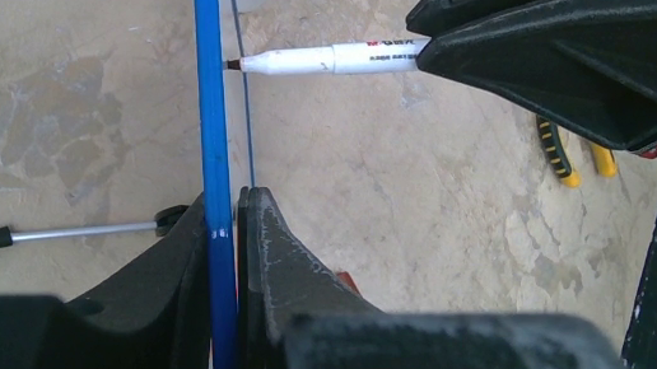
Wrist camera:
the marker at pixel (383, 55) forward separation from the gripper tips along the gripper's axis: 1.6 in.
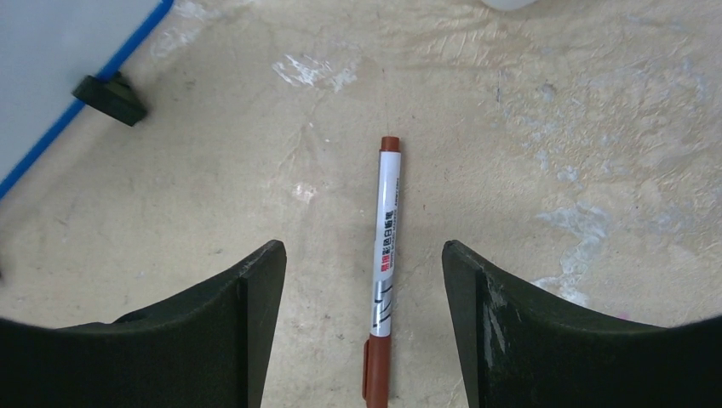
the blue-rimmed whiteboard at pixel (68, 38) forward separation from the gripper tips along the gripper's axis: 3.6 in.
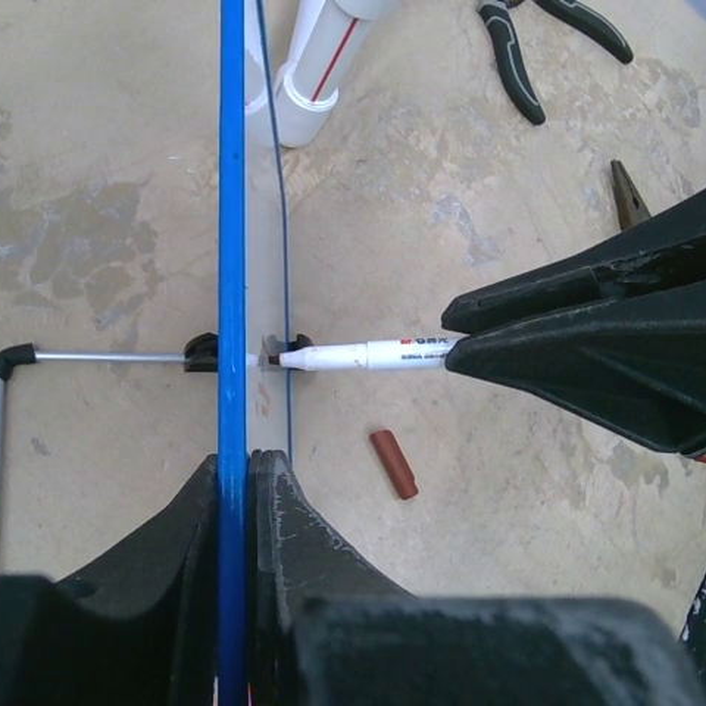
the white pipe at pixel (316, 58) forward separation from the gripper tips along the gripper's axis: 9.8 in.
